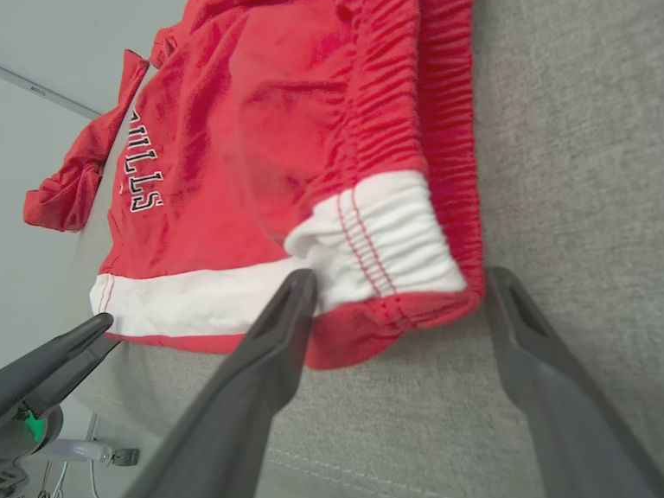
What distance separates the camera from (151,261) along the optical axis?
25.8 centimetres

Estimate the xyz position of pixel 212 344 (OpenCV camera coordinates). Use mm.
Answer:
(-54, 44, 205)

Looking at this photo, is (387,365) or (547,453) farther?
(387,365)

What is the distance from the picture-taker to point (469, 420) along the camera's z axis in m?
0.101

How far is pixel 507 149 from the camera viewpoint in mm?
97

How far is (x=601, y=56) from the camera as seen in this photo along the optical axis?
0.272 ft

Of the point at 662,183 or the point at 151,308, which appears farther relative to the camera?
the point at 151,308

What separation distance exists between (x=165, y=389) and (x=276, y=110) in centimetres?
19.3

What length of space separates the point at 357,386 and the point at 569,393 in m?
0.076

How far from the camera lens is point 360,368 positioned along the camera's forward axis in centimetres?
13.1

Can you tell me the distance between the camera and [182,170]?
0.228 metres

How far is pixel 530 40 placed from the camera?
9.7 centimetres

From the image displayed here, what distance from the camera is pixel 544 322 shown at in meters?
0.079

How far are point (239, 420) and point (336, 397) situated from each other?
0.240 feet

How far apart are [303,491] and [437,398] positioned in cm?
8.0

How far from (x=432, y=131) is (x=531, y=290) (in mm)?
49

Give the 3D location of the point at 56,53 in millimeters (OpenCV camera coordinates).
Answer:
(-679, -486, 1123)

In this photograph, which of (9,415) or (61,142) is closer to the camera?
(9,415)

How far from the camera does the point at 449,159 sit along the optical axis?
0.354ft

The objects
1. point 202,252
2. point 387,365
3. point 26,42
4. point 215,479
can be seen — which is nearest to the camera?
point 215,479

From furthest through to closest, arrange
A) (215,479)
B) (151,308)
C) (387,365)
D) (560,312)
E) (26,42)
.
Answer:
1. (26,42)
2. (151,308)
3. (387,365)
4. (560,312)
5. (215,479)

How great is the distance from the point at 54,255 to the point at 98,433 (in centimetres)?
53.2

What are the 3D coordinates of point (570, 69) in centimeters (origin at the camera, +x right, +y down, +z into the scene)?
(5.2, -4.0, 8.8)
